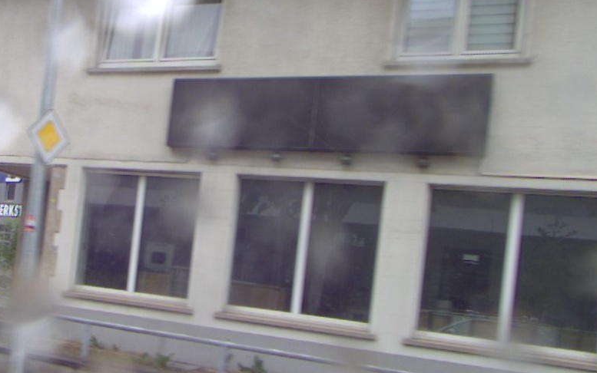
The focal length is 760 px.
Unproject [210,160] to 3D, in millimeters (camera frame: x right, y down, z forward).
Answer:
(-1337, -397, 11540)

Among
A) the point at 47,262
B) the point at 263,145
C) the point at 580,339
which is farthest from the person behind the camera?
the point at 47,262

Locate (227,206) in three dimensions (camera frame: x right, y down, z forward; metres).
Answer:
(-1.06, 0.27, 11.44)

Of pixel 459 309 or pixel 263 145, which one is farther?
pixel 263 145

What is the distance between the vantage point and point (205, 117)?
11614 millimetres

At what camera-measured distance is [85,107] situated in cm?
1233

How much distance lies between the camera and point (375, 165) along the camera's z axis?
10.9 meters

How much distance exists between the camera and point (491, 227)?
10649 mm

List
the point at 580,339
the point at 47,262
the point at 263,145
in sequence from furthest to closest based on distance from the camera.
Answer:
the point at 47,262 > the point at 263,145 > the point at 580,339

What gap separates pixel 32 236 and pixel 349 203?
7033 mm

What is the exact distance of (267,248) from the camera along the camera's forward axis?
644 inches

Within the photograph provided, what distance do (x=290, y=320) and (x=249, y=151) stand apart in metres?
2.47

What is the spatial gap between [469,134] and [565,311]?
2.43 meters

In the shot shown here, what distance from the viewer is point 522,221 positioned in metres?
10.5

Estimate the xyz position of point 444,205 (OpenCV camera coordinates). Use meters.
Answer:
(1.88, 0.26, 10.83)

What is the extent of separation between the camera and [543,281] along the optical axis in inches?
408

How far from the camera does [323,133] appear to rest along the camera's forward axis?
11.0 metres

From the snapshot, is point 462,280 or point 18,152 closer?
point 462,280

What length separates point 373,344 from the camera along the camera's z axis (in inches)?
418

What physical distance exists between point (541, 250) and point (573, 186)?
84 centimetres

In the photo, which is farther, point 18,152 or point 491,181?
point 18,152

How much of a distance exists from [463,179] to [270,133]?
2.67 metres

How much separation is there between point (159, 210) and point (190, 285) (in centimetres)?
522
